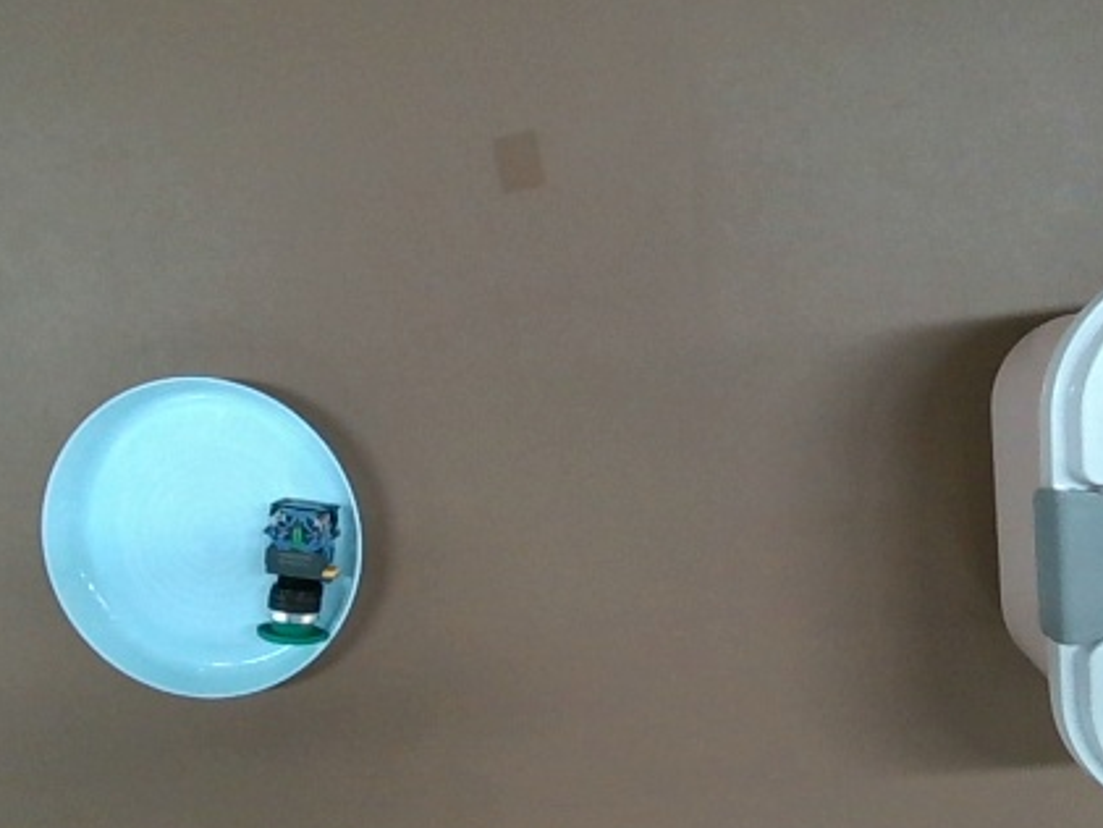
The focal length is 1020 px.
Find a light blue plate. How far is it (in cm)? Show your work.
Pixel: (166, 483)
Opposite edges: (203, 378), (203, 695)
Apparent size = 695 − 378 = 317 px
Physical size ≈ 18.3 cm
Distance = focal length × physical size ÷ apparent size = 1020 × 18.3 ÷ 317 = 58.9 cm
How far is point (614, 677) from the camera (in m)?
0.58
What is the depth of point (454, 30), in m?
0.54
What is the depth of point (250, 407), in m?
0.57
